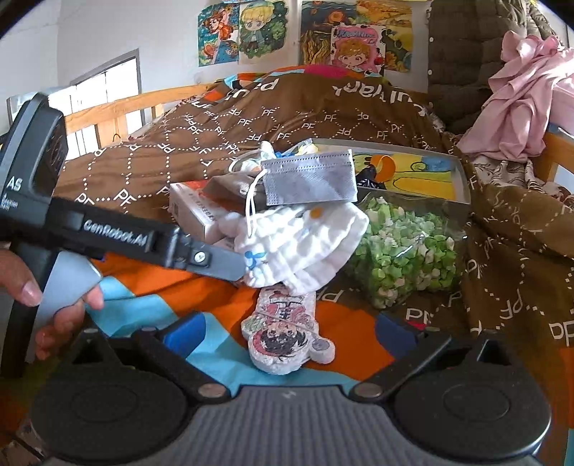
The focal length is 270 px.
| the grey face mask @ [315, 177] max extent | 8.8 centimeters. |
| the grey face mask @ [315, 177] width | 4.5 centimeters. |
| the green packet @ [405, 253] / the grey face mask @ [315, 177] distance | 10.9 centimeters. |
